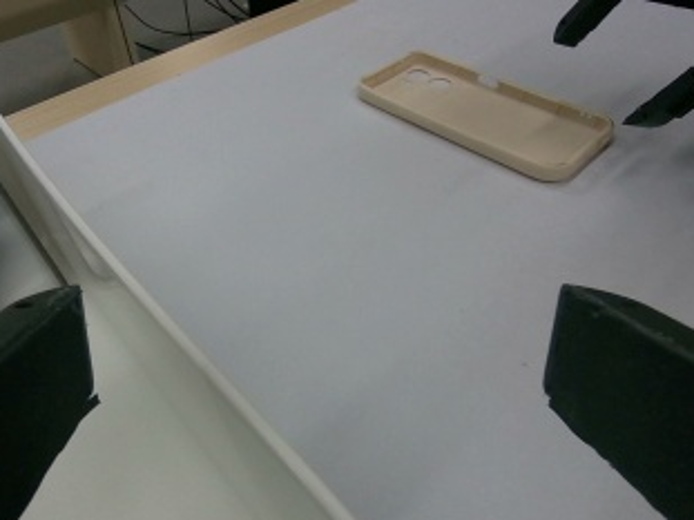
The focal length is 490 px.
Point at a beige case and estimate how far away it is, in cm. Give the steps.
Pixel: (523, 128)
Opposite edges: (368, 76), (593, 155)
Size in pixels = √((593 − 368)² + (155 − 76)²) = 238 px
True size ≈ 17.5 cm
Depth = focal length × true size ÷ size in pixels = 490 × 17.5 ÷ 238 = 36.0 cm
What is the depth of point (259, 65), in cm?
43.3
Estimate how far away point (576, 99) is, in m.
0.364
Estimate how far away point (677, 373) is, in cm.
6.5
